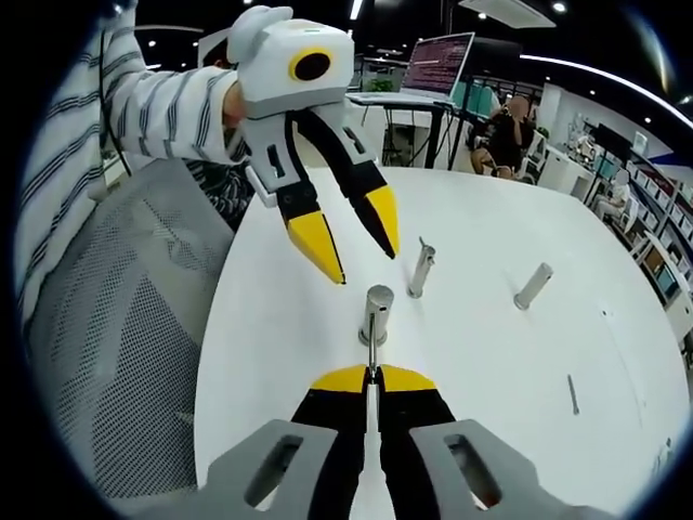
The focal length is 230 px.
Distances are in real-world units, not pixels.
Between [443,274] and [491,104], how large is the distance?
173.4cm

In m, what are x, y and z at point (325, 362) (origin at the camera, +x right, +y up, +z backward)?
(-0.031, -0.085, -0.187)

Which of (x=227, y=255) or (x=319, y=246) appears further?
(x=227, y=255)

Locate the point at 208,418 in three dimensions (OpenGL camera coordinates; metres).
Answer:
(-0.132, -0.132, -0.131)

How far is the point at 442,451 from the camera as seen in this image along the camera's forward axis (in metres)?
0.044

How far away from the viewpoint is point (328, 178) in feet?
1.473

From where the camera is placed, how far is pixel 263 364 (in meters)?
0.179

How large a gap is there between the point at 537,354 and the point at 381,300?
0.659 ft

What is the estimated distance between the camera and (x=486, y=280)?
267 mm

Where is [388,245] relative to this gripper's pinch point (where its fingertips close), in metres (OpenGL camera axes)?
(0.014, 0.075, -0.028)

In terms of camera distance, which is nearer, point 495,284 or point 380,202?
point 380,202

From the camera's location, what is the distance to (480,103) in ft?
3.996

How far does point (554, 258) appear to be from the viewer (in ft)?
1.026

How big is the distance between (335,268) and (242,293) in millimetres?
159

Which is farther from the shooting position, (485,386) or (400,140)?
(400,140)

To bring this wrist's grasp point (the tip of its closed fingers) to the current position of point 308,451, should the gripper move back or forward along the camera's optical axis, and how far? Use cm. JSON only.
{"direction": "back", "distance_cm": 8.1}

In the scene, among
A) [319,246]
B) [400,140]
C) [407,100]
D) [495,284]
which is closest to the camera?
[319,246]

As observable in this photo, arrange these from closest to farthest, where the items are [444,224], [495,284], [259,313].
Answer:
[259,313], [495,284], [444,224]

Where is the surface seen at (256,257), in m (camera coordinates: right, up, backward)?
(-0.136, 0.010, -0.276)

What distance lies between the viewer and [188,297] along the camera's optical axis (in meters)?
0.218

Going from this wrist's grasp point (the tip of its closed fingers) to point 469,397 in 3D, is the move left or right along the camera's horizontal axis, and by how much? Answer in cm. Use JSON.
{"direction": "right", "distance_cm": 9.2}

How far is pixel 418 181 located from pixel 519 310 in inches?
13.28

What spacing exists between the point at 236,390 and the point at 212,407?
31 mm

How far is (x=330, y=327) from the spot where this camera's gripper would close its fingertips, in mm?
93

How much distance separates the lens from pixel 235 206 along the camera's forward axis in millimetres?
683

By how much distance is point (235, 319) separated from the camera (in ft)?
0.689

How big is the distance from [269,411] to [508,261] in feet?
1.158
